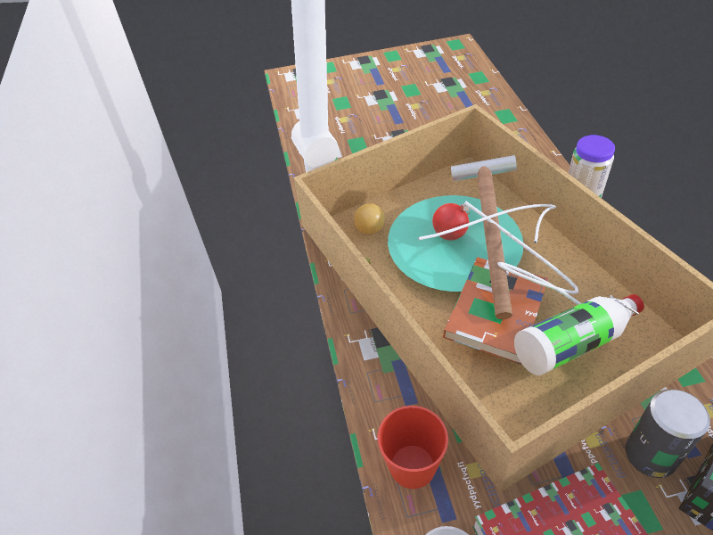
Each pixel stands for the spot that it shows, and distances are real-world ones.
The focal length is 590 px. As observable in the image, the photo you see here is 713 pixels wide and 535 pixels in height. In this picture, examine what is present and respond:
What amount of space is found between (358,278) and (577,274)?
0.379 meters

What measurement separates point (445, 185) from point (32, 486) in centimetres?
87.8

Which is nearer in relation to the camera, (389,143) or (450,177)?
(389,143)

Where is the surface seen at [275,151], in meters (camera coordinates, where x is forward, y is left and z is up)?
(2.656, 0.361, 0.521)

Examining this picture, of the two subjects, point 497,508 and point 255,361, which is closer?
point 497,508

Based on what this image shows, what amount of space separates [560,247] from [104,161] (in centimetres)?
80.8

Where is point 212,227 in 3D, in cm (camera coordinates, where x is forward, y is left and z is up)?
(235.1, 57.0, 15.7)

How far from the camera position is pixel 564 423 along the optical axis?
722mm

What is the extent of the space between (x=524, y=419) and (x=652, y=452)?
0.168 m

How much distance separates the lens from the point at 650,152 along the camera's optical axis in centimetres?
247.6

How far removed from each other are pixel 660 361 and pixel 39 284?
757 millimetres

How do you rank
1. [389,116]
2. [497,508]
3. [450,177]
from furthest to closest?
1. [389,116]
2. [450,177]
3. [497,508]

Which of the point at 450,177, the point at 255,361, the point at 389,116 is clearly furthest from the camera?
the point at 255,361

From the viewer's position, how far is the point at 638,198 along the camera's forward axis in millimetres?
2297

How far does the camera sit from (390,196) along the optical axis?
117.9 centimetres

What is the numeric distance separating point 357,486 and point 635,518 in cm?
101.1

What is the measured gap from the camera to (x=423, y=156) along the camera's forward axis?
117.5 centimetres

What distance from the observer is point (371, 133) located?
4.362ft

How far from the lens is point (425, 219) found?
111.7 centimetres

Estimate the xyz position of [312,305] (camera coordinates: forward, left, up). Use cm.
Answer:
(205.4, 15.3, -13.1)

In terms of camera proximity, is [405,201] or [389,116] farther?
[389,116]

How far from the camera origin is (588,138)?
40.30 inches

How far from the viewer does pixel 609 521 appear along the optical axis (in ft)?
2.346
